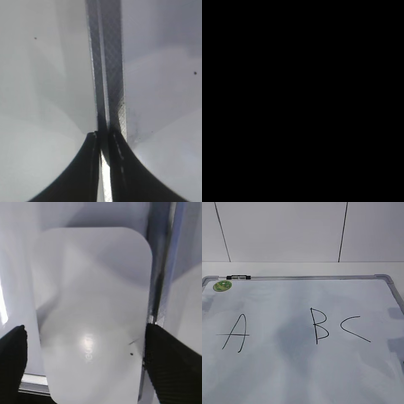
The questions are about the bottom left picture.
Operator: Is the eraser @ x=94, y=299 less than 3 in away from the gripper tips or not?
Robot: Yep
